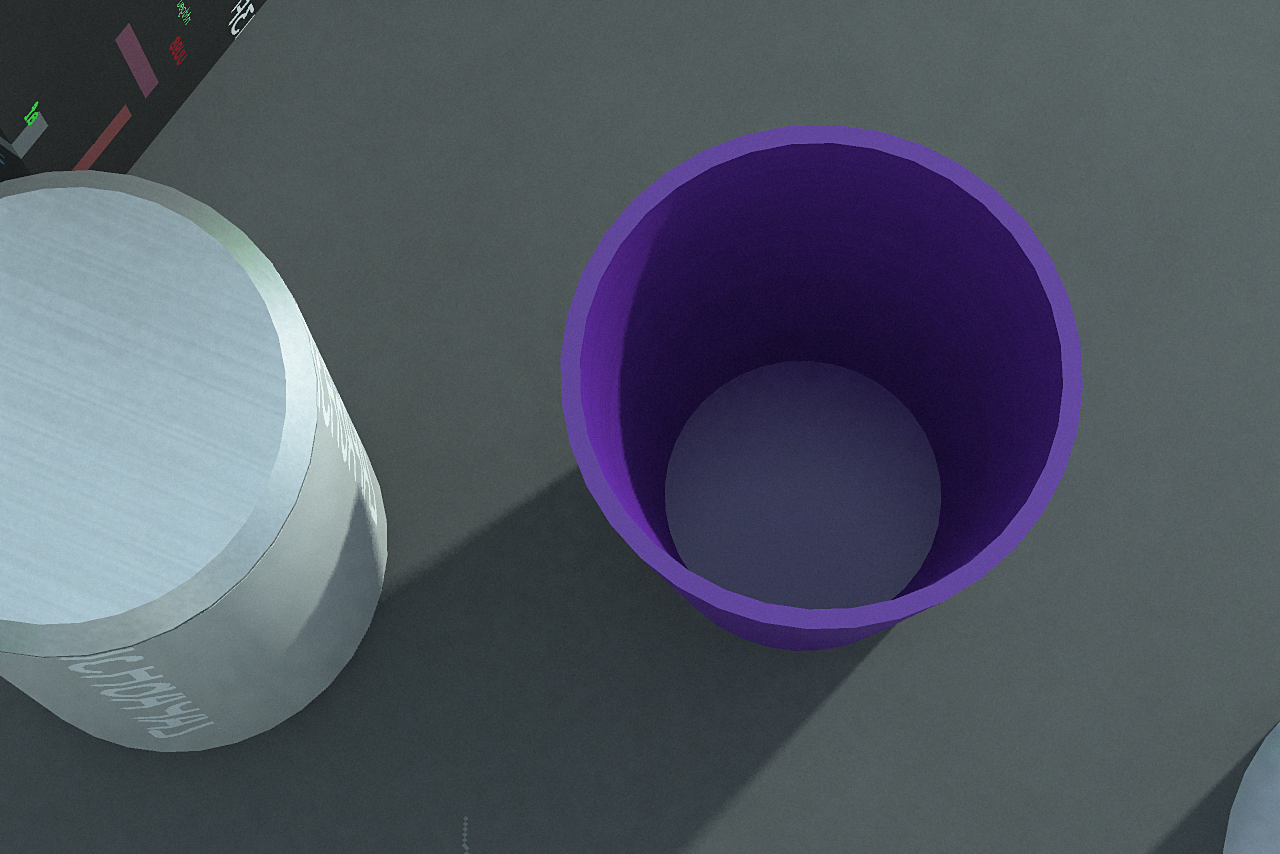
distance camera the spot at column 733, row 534 54.2 centimetres
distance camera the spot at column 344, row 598 50.6 centimetres
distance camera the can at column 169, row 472 43.7 centimetres
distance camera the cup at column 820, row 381 54.8 centimetres
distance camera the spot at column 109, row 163 55.3 centimetres
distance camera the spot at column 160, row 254 44.5 centimetres
